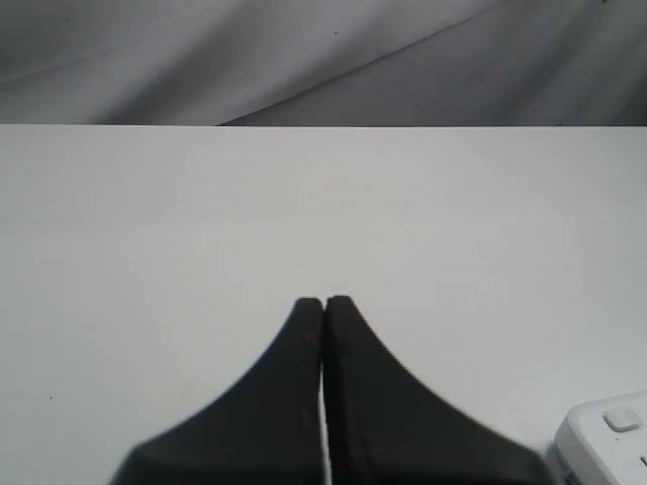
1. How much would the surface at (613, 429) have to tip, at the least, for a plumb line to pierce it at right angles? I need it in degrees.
1 deg
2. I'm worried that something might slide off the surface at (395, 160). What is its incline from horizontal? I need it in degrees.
0 deg
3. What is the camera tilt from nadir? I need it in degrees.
55 deg
